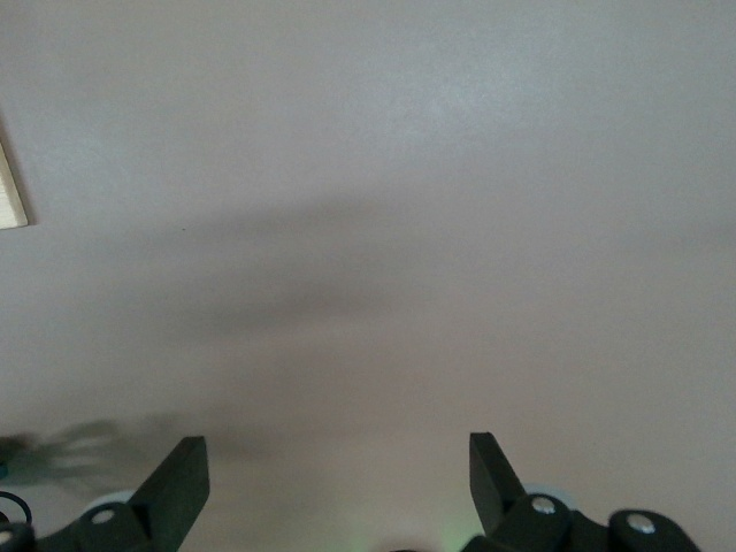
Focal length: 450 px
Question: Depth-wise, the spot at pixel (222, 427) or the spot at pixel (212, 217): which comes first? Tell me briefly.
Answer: The closer one is the spot at pixel (212, 217).

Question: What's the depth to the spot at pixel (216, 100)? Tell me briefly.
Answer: Maybe 490 millimeters.

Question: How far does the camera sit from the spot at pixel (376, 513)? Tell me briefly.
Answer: Around 642 millimeters.

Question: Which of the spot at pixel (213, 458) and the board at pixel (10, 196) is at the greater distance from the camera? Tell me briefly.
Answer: The spot at pixel (213, 458), I'd say.

